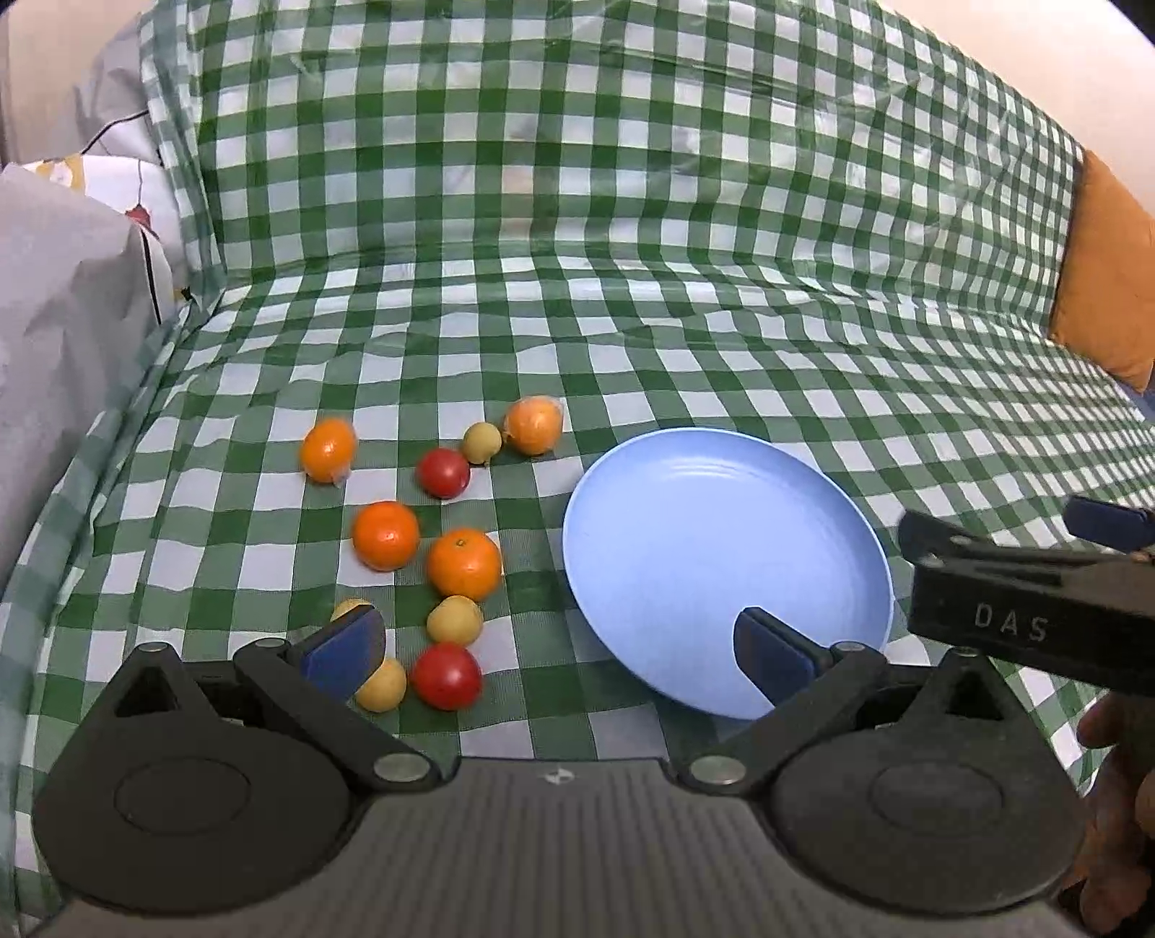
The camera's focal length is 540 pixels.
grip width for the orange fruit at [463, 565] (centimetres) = 4
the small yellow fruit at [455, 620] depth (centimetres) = 25
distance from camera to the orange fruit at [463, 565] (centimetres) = 27
